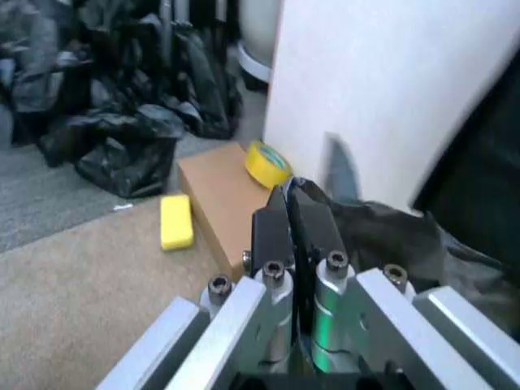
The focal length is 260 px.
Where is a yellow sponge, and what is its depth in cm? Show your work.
Location: (177, 222)
Edges: (160, 222), (192, 221)
Apparent size = sqrt((192 - 160)**2 + (222 - 221)**2) = 32 px
Actual size ~ 6.8 cm
Distance from the camera = focal length * actual size / apparent size = 260 * 6.8 / 32 = 55.2 cm
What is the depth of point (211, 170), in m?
0.661
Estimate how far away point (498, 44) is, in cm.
33.5
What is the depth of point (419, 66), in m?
0.413
